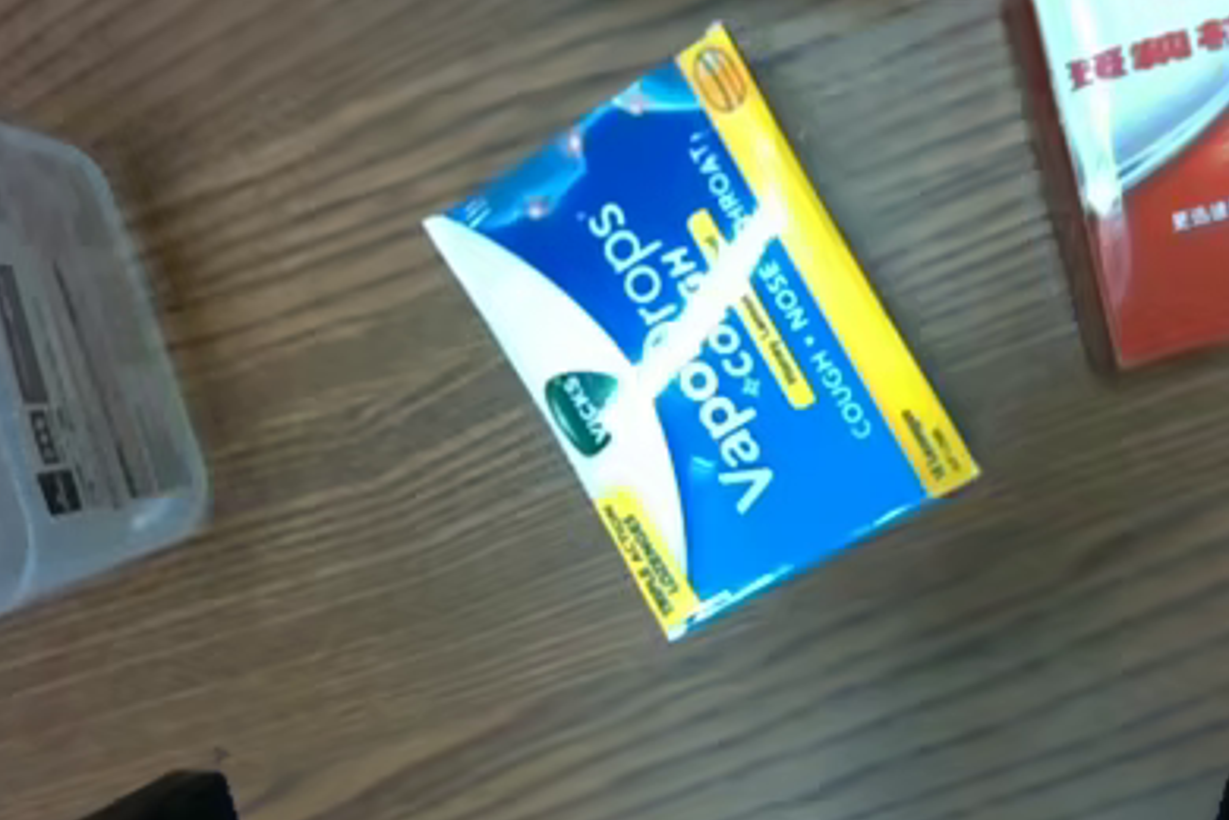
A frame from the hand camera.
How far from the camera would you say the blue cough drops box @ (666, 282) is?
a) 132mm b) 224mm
b
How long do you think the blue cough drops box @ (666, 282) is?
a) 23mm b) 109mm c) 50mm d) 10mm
b
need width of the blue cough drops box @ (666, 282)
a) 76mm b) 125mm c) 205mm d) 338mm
a
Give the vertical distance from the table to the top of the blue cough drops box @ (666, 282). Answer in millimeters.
32mm
